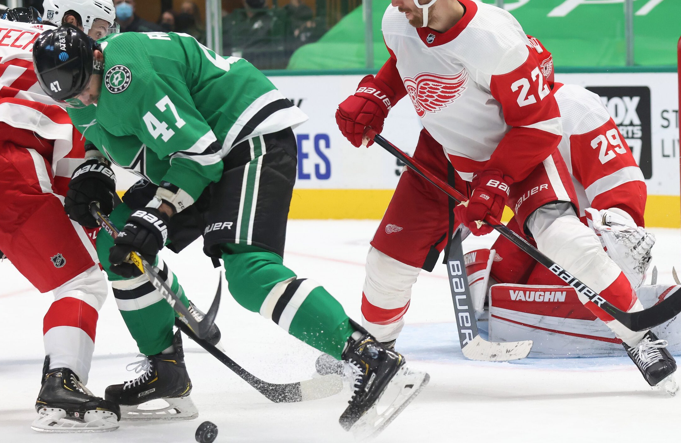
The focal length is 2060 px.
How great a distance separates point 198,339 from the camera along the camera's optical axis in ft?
15.8

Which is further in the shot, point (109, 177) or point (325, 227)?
point (325, 227)

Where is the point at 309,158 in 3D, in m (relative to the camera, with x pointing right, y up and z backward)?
(-0.20, 0.42, -13.64)

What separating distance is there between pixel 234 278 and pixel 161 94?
449mm

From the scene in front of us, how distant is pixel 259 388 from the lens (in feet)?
16.8

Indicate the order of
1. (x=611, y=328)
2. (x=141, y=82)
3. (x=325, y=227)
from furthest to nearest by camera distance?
(x=325, y=227) → (x=611, y=328) → (x=141, y=82)

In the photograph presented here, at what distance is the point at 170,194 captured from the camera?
14.7 feet

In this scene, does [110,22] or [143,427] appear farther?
[110,22]

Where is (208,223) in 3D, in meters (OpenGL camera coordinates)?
(-0.30, 0.00, -4.68)

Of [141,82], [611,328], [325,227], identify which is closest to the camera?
[141,82]

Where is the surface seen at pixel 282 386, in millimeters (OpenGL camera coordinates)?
(-148, -419, -5215)

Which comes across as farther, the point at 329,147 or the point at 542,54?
the point at 329,147

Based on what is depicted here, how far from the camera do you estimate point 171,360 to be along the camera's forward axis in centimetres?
507

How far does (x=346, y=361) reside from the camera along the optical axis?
4.38 metres

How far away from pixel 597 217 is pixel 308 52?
27.0 feet

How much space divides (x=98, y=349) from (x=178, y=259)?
3.77m

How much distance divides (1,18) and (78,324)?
1.19 meters

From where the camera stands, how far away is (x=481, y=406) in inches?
206

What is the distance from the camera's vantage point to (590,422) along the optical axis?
192 inches

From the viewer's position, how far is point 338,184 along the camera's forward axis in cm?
1363

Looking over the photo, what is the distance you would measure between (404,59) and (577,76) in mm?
7470

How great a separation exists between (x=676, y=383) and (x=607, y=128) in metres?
1.61

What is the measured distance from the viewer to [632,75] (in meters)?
12.4
